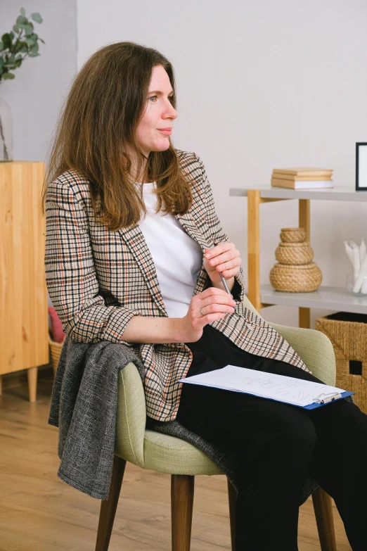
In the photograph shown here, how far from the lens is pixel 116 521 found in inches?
84.8

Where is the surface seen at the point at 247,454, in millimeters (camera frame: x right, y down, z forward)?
(121, 338, 1467)

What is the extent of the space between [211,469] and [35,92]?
2491 millimetres

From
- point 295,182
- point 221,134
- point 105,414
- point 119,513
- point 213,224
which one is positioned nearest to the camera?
point 105,414

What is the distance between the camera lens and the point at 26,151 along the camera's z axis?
3627mm

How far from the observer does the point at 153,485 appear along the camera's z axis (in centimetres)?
239

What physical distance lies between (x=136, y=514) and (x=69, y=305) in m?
0.84

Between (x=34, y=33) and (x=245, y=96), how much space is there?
3.06ft

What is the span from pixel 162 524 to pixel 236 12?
2.01 m

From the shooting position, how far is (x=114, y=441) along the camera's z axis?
5.08ft

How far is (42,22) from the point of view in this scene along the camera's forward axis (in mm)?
3559

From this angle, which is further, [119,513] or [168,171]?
[119,513]

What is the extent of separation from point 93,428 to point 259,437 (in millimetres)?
347

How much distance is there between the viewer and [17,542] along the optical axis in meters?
2.04

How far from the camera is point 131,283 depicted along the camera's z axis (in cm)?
167

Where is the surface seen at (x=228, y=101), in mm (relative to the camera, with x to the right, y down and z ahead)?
(183, -712, 3191)

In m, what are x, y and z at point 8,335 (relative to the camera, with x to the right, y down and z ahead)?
(-0.70, 0.24, 3.12)

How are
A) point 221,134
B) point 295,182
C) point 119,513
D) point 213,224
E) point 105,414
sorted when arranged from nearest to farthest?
1. point 105,414
2. point 213,224
3. point 119,513
4. point 295,182
5. point 221,134

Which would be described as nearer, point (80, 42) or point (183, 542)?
point (183, 542)

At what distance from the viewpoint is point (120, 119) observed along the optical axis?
5.57 ft

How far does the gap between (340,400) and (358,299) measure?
1.15 metres

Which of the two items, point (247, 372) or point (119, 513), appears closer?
point (247, 372)

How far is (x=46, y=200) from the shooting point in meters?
1.67
